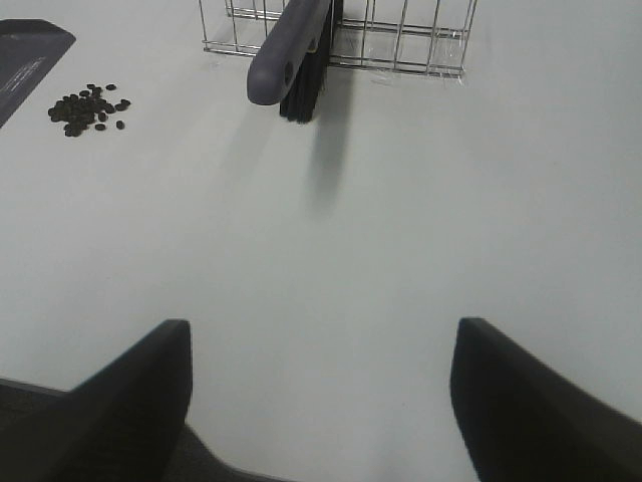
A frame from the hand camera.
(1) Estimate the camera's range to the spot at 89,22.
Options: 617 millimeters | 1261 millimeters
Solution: 617 millimeters
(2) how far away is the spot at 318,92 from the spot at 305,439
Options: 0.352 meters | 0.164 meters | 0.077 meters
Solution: 0.352 meters
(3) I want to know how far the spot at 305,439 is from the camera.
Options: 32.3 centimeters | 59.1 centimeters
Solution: 32.3 centimeters
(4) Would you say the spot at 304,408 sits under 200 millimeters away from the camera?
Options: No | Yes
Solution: No
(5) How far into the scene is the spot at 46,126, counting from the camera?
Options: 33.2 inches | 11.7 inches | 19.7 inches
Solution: 19.7 inches
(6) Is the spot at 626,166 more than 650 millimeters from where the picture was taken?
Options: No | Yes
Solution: No
